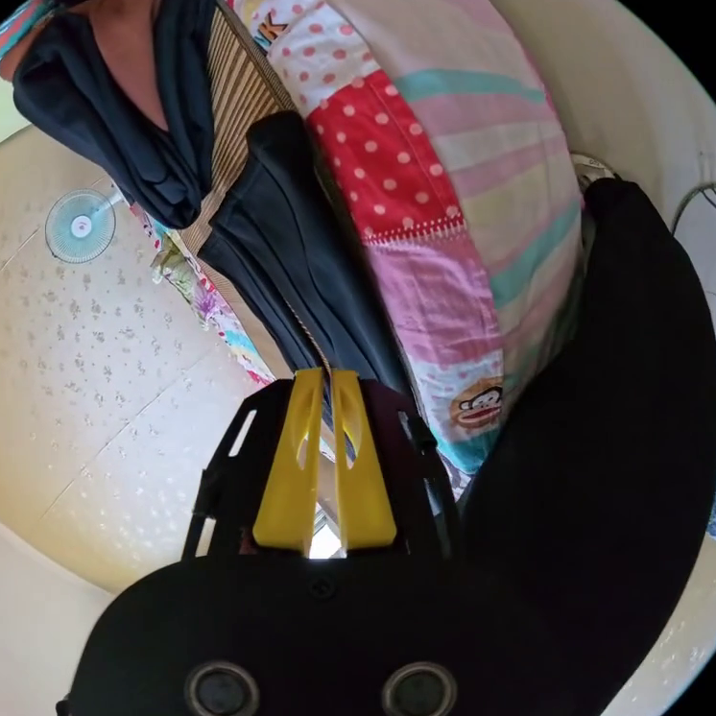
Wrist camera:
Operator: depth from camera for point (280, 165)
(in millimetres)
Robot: roughly 187 millimetres
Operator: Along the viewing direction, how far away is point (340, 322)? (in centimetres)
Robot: roughly 33 centimetres
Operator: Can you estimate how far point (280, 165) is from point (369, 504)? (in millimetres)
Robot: roughly 244 millimetres
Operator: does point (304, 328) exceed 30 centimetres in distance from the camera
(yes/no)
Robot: yes
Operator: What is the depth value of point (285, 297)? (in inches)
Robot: roughly 16 inches
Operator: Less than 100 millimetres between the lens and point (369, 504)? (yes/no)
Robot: yes
